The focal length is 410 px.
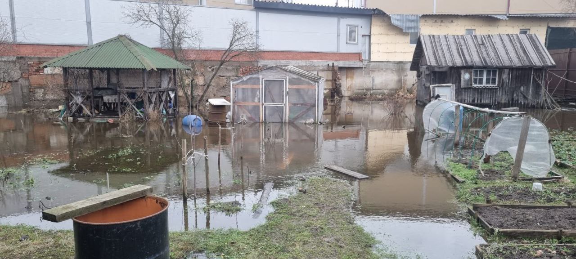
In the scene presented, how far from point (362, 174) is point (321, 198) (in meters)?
2.09

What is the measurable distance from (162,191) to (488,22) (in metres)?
28.9

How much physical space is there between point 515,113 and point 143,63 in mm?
13828

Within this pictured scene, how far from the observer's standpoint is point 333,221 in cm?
646

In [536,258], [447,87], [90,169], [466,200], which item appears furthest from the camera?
[447,87]

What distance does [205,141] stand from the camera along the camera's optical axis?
8297 millimetres

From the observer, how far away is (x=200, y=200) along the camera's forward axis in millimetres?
7516

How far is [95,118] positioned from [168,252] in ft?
49.6

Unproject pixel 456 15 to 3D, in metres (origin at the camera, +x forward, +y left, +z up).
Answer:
(29.30, -11.95, 8.12)

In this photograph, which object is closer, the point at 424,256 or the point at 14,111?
the point at 424,256

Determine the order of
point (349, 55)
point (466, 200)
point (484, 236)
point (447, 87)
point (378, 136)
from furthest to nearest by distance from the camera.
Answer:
point (349, 55) → point (447, 87) → point (378, 136) → point (466, 200) → point (484, 236)

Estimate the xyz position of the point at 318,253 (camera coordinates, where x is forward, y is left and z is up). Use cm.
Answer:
(534, -40, -160)

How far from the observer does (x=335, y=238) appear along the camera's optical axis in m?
5.81

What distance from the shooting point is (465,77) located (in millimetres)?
22109

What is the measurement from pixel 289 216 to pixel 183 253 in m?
1.93

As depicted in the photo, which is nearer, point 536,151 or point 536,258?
point 536,258

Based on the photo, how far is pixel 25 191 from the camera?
802cm

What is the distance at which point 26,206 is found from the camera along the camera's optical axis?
23.6 feet

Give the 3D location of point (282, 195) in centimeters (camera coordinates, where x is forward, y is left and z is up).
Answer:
(785, 10, -126)

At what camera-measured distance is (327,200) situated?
296 inches

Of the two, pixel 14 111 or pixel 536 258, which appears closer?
pixel 536 258

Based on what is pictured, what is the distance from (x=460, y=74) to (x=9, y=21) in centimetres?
2391

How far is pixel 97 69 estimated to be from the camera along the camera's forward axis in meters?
19.5
